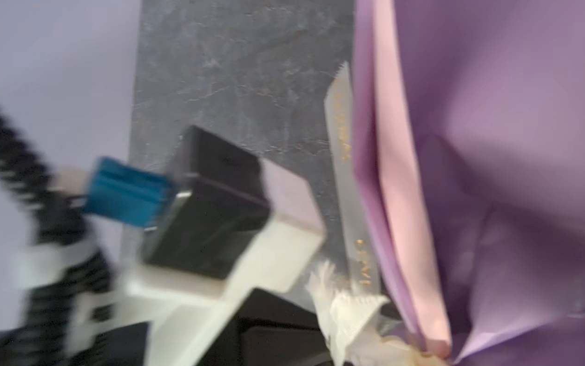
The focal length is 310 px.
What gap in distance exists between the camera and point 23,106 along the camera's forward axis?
0.485 metres

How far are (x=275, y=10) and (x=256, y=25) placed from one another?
2.8 centimetres

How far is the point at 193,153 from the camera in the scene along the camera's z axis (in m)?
0.088

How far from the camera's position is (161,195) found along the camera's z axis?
89mm

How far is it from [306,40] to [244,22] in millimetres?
92

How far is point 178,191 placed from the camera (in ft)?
0.269

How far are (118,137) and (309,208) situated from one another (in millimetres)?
540

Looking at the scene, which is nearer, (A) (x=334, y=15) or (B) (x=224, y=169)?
(B) (x=224, y=169)

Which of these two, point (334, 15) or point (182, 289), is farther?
point (334, 15)

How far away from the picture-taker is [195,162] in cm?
8.6

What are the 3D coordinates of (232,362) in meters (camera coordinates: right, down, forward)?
(-0.024, 0.068, 0.128)

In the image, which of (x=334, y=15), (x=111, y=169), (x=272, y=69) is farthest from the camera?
(x=272, y=69)

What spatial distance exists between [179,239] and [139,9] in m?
0.538

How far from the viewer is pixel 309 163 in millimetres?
261

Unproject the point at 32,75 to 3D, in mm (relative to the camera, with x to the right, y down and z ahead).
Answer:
(-344, -133, 484)

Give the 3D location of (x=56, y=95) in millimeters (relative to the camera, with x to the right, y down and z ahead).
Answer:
(-327, -113, 502)

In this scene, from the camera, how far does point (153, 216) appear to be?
9.0 centimetres

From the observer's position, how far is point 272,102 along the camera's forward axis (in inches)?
11.60

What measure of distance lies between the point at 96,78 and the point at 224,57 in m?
0.279

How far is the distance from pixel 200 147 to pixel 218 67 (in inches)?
11.55

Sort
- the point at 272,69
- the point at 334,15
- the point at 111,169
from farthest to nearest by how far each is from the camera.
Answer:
the point at 272,69, the point at 334,15, the point at 111,169

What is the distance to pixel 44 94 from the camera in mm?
494
